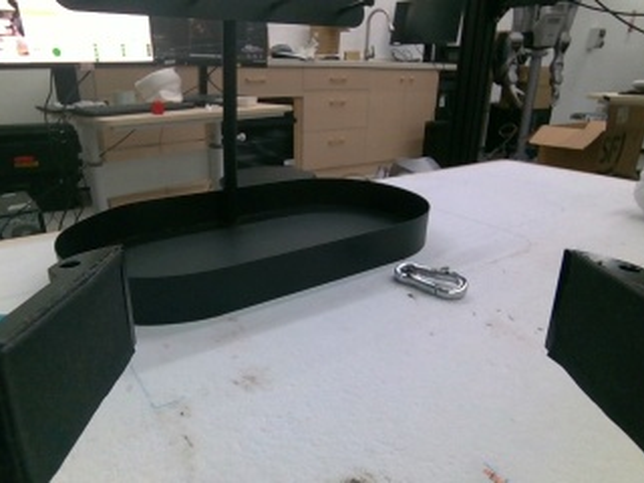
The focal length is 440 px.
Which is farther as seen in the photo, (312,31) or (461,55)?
(312,31)

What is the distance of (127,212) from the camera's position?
0.344 metres

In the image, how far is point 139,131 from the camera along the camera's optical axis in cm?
230.5

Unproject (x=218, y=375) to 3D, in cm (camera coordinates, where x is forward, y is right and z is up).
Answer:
(20.4, -4.9, -6.3)

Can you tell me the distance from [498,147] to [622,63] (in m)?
1.918

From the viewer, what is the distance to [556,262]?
342 millimetres

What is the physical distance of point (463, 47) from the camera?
144.2 cm

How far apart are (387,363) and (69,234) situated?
231 mm

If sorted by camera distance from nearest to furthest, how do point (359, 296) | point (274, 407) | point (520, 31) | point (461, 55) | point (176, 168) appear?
1. point (274, 407)
2. point (359, 296)
3. point (461, 55)
4. point (176, 168)
5. point (520, 31)

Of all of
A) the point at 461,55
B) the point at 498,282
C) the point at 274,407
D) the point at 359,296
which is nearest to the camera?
the point at 274,407

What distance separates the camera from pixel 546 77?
3501 mm

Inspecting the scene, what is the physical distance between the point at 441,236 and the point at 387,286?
118 millimetres

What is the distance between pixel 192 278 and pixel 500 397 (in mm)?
162

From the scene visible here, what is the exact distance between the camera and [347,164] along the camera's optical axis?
3.250 metres

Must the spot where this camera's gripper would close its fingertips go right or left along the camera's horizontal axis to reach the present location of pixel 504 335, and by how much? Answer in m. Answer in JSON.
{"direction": "right", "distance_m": 0.097}

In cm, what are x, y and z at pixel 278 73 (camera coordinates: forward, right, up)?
(270.0, -27.2, 104.5)

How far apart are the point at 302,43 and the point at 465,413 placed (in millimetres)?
3145

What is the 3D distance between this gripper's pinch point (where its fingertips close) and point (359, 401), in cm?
10.1

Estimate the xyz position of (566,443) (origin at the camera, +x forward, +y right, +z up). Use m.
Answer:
(0.175, 0.095, -0.079)

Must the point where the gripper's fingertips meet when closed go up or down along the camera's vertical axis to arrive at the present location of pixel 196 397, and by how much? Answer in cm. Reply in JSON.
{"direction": "down", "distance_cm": 6.2}

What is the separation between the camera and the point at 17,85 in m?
2.401

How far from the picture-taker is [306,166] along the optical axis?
3.063 m

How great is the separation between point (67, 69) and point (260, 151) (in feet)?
4.861

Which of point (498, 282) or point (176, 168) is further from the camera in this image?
point (176, 168)

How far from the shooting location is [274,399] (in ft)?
0.626

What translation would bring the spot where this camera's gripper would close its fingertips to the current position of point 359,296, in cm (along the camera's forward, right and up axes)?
(16.7, 2.0, -2.8)

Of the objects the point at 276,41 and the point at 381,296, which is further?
the point at 276,41
